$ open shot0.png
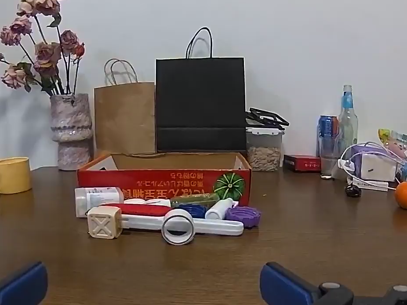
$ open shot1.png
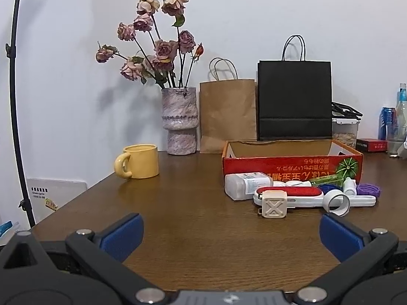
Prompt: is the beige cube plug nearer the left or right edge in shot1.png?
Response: Right

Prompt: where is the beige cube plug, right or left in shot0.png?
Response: Left

